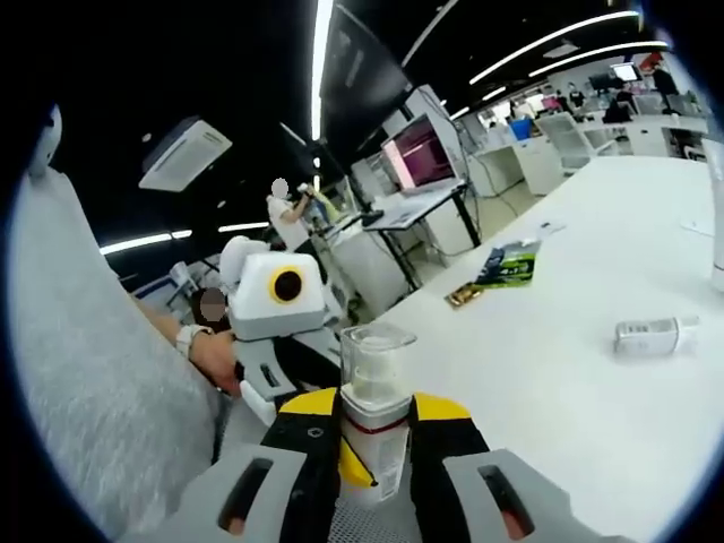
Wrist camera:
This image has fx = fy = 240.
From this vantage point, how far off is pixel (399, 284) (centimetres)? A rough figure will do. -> 184 centimetres
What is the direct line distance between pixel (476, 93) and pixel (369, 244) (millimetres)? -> 4904 millimetres
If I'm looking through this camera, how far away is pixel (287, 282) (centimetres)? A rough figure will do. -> 16 centimetres
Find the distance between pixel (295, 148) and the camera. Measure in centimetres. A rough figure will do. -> 147 centimetres
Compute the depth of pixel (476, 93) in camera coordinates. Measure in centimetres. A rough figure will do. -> 367 centimetres
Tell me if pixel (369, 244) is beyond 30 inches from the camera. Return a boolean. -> true
